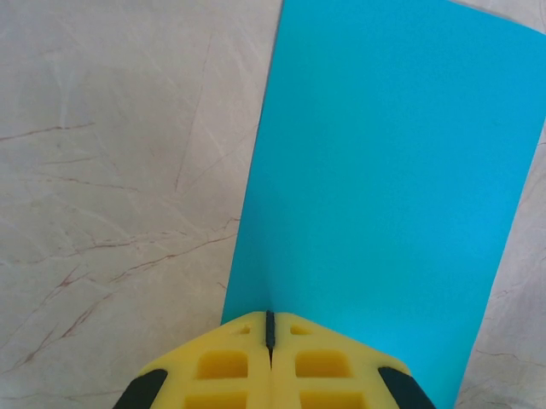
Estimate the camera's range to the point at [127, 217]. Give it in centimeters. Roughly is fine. 7 cm.
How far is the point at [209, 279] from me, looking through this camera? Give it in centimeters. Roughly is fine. Somewhere near 8 cm.
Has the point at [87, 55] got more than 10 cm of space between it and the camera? no
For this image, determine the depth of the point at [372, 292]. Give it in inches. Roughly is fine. The point at [372, 292] sits about 4 in away.
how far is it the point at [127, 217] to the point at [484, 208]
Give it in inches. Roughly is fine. Just about 5 in.
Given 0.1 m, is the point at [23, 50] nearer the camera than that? yes
